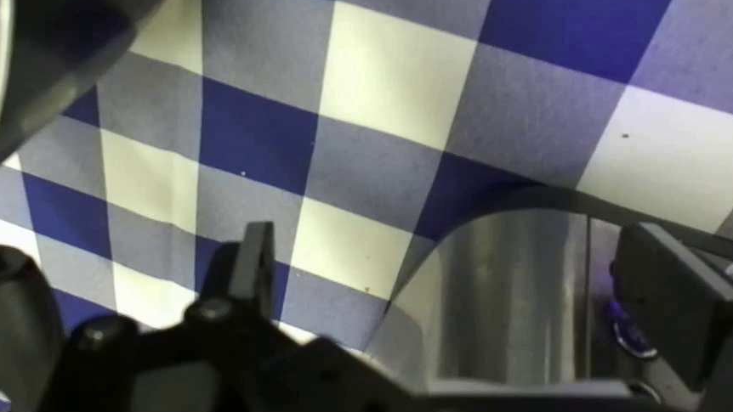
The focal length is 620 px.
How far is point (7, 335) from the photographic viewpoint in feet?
0.497

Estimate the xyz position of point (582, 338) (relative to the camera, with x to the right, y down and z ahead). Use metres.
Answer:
(0.050, 0.031, 0.152)

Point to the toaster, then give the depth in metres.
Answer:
(502, 292), 0.165 metres

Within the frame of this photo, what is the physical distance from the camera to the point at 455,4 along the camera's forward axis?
0.561ft

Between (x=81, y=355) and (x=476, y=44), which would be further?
(x=476, y=44)

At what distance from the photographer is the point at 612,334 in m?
0.155

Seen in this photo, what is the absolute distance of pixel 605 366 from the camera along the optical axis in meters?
0.148

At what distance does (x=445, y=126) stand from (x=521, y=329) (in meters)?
0.070

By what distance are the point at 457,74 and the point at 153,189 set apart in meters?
0.137

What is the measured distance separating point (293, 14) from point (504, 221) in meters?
0.087

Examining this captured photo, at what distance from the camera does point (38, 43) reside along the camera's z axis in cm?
10.0

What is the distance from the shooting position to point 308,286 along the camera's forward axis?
265mm

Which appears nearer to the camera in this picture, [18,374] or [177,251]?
[18,374]

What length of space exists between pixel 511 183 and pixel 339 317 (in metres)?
0.105

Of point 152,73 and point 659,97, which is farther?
point 152,73

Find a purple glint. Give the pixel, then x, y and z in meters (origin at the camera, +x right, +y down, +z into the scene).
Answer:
(630,333), at (0.063, 0.031, 0.157)

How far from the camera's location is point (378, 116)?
7.91 inches

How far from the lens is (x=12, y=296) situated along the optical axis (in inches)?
5.88

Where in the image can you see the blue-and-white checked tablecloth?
(392, 63)

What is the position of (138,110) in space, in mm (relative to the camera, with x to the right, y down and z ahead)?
(-85, -36, 227)
